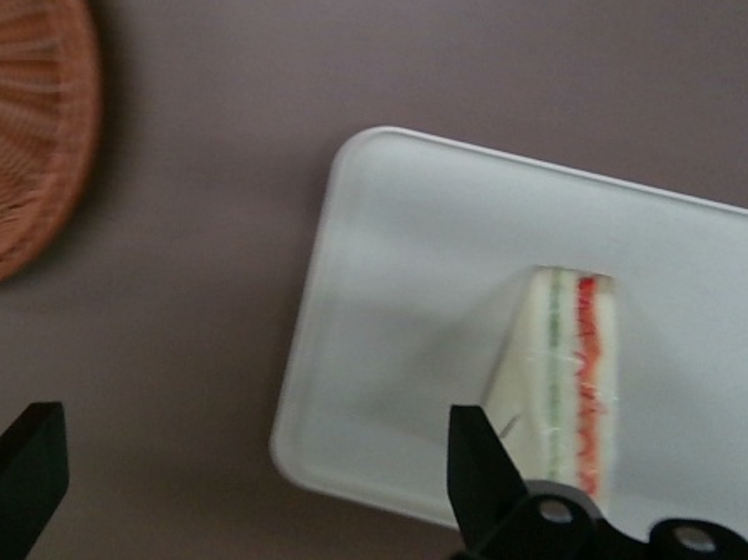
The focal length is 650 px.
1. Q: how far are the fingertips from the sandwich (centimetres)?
26.8
